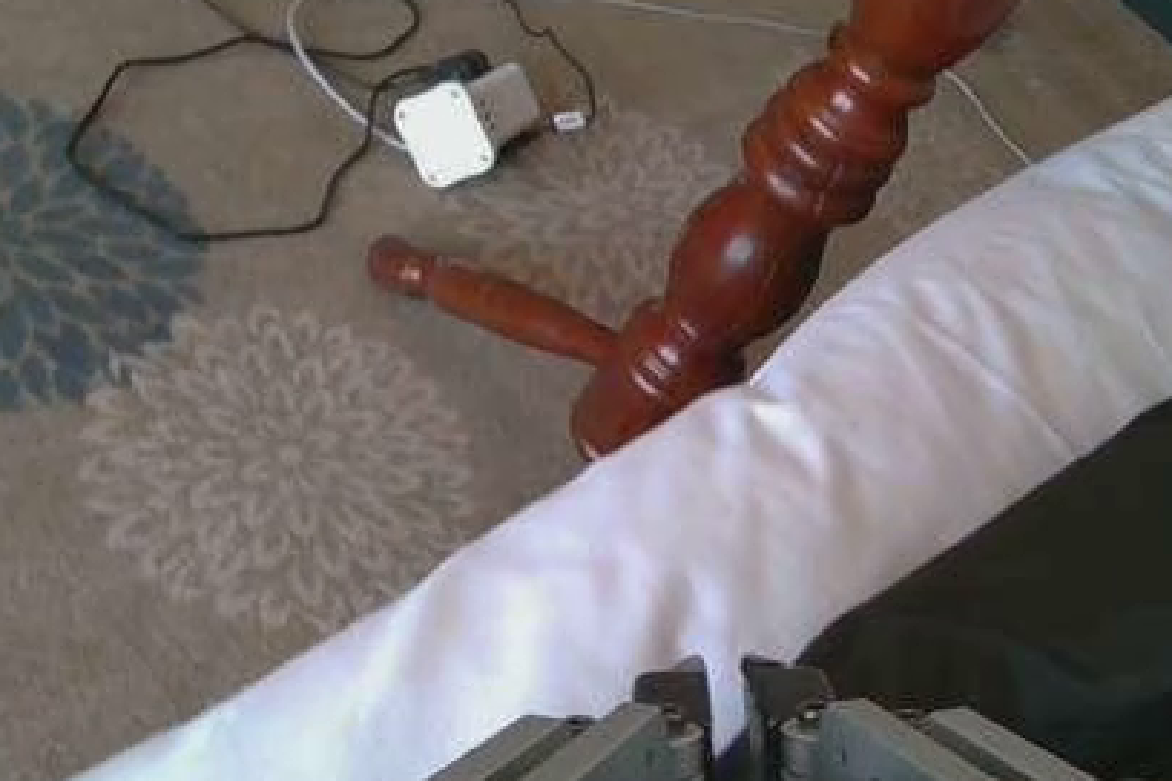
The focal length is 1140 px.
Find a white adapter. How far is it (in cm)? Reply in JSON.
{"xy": [458, 127], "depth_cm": 122.9}
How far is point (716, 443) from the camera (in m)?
0.337
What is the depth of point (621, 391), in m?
0.950
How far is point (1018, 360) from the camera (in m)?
0.421
